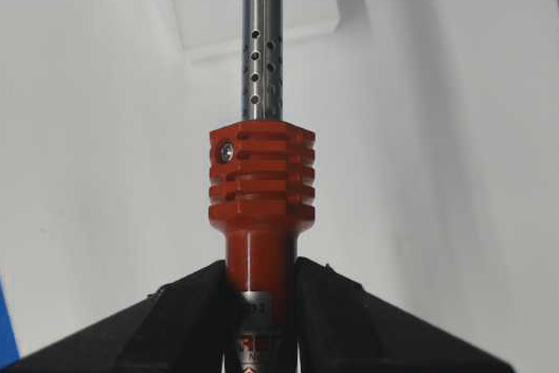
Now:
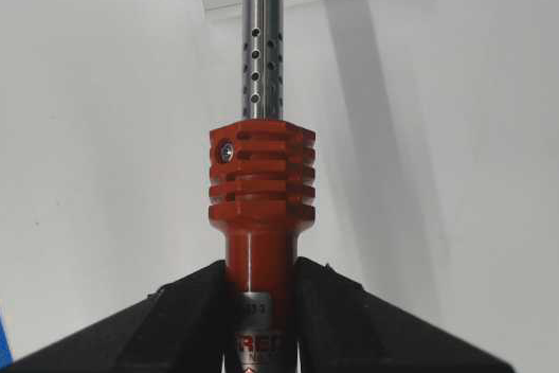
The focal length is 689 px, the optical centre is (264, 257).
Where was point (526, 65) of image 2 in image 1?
[458, 90]
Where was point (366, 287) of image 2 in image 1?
hidden
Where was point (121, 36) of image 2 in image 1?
[117, 73]
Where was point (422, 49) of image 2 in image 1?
[369, 78]
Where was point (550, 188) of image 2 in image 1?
[485, 193]
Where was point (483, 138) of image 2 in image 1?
[425, 151]
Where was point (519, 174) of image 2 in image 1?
[458, 181]
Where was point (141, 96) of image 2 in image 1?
[133, 122]
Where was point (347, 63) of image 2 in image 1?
[306, 91]
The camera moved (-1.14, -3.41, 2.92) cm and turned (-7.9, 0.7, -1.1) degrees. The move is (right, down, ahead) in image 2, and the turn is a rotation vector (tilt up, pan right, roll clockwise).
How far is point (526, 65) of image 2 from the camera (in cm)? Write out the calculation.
Same point in image 1: (458, 90)
Lens distortion: small
With the camera's turn undone = (458, 90) rotated by (7.9, -0.7, 1.1) degrees = (462, -10)
Parallax in y = -10 - 65 = -75 px
Pixels from centre = -10 - 257 = -267 px
Depth = (focal length * move down - pixels from centre * move ahead) / parallax = (689 * (-3.41) - (-267) * 2.92) / (-75) = (-2349.49 - (-779.64)) / (-75) = -1569.85 / (-75) = 20.9 cm
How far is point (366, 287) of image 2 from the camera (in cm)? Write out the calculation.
Same point in image 1: hidden, so can't triangulate
Estimated depth ≈ 21.8 cm
